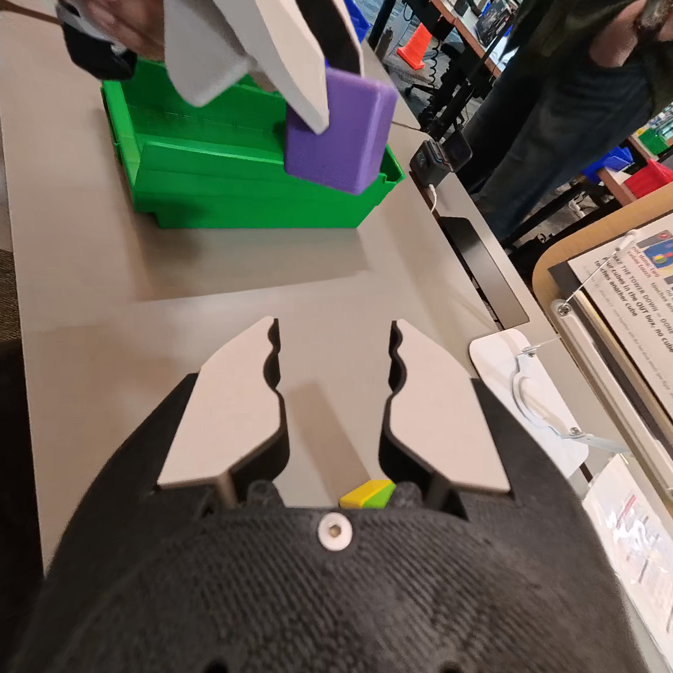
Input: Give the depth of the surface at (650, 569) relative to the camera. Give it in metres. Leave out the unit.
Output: 0.40
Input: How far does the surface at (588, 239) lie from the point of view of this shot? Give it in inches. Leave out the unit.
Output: 12
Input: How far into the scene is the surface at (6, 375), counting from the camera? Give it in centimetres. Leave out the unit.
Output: 25
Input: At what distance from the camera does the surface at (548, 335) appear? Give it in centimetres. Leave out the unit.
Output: 55
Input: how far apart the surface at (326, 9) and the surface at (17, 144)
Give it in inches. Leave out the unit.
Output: 13
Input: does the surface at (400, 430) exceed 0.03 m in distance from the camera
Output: Yes
